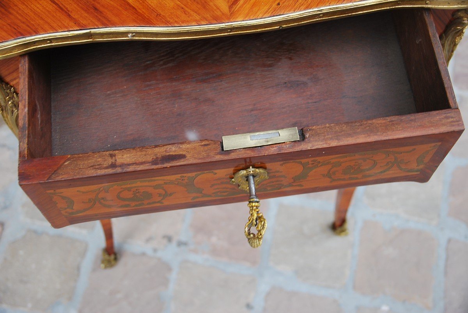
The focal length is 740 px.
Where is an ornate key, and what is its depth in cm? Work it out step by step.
Location: (253, 203)
Opposite edges: (250, 167), (257, 247)
Size in pixels = √((257 - 250)² + (247 - 167)²) = 80 px
Real size ≈ 6.7 cm
Depth = focal length × real size / size in pixels = 740 × 6.7 / 80 = 62.0 cm
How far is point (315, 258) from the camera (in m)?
0.910
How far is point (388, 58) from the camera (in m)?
0.715
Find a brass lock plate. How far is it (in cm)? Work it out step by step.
Location: (260, 138)
Opposite edges: (222, 143), (298, 133)
Size in pixels = √((298 - 222)² + (143 - 133)²) = 77 px
Real size ≈ 6.2 cm
Depth = focal length × real size / size in pixels = 740 × 6.2 / 77 = 59.6 cm
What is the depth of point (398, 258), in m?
0.906
